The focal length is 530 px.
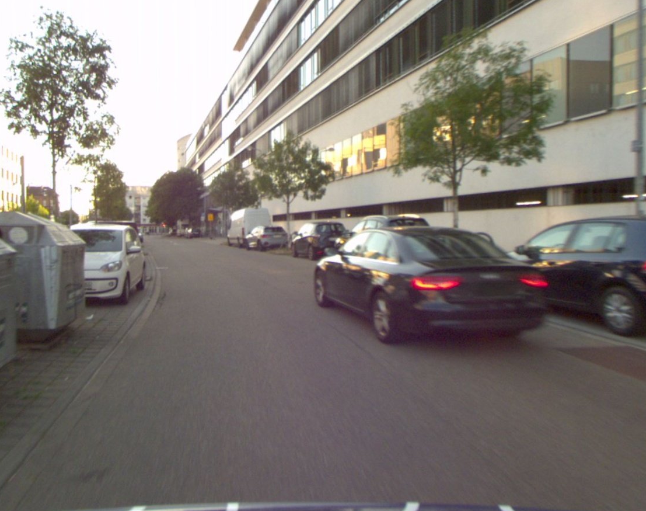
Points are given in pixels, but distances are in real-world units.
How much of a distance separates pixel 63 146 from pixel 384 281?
10.3 metres

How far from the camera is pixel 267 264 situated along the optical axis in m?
20.1

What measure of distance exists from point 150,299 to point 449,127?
27.9 feet

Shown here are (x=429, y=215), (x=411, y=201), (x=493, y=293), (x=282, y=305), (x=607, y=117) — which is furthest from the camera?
(x=411, y=201)

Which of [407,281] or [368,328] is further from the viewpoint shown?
[368,328]

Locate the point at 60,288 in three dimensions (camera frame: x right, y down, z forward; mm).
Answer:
(-3139, 404, 5889)

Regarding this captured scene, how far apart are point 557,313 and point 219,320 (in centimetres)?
509

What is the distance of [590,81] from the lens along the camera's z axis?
15174 mm

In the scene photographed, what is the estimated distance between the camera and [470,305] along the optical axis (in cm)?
538

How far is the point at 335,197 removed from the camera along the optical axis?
33.0 meters

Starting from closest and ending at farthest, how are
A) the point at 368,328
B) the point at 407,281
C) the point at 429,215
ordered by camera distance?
1. the point at 407,281
2. the point at 368,328
3. the point at 429,215

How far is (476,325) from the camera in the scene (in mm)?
5390

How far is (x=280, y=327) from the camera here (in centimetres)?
831

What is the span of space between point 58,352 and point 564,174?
14.5m

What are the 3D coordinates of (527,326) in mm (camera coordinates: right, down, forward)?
(1855, 662, 5452)

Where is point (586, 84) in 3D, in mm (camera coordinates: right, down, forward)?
(6705, -4515, 15231)

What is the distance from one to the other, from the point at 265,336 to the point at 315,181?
62.5ft

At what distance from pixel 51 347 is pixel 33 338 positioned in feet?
2.21

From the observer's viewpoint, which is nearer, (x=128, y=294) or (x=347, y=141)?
(x=128, y=294)

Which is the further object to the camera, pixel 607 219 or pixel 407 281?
pixel 607 219

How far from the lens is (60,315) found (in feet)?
19.1

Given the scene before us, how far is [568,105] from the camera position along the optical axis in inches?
625

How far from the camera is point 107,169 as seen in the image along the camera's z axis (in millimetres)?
24758
